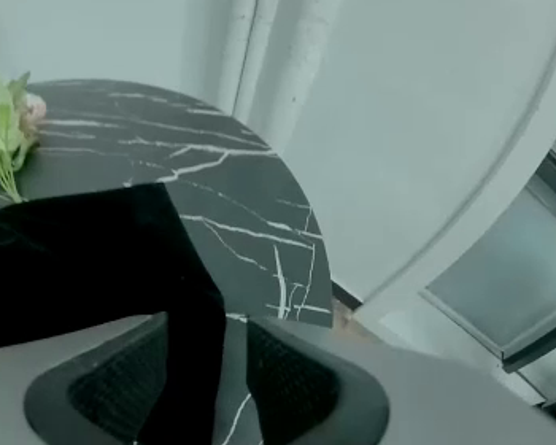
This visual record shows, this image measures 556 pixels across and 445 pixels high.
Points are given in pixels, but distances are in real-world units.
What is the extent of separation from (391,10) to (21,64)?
2.993 feet

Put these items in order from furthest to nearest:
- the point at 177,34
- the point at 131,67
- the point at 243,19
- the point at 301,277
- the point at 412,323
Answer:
the point at 412,323
the point at 177,34
the point at 131,67
the point at 243,19
the point at 301,277

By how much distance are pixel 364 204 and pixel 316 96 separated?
0.37m

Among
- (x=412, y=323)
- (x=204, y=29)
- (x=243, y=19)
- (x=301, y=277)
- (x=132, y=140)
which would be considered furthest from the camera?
(x=412, y=323)

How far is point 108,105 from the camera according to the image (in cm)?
32.6

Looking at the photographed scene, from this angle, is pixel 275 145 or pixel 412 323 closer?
pixel 275 145

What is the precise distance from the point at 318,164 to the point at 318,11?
17.02 inches

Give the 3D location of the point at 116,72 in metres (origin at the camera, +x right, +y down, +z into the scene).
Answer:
(-0.448, -0.449, 0.516)

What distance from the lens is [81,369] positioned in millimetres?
47

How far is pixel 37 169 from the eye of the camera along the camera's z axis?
0.18m

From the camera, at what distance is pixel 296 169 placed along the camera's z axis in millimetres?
786

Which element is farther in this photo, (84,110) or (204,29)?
(204,29)

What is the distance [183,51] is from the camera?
2.239 ft

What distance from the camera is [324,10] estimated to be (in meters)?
0.41

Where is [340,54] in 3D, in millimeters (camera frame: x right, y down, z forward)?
(187, -425, 562)

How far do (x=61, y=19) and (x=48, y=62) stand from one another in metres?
0.11

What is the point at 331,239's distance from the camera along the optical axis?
0.94m

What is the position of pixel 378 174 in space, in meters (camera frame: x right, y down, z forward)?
(0.309, -0.141, 0.734)

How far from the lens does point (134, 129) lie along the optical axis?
29.9 cm

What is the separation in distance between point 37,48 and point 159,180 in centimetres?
54.1

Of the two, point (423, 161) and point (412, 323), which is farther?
point (412, 323)

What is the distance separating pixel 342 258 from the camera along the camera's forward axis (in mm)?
983

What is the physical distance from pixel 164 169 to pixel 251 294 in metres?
0.18
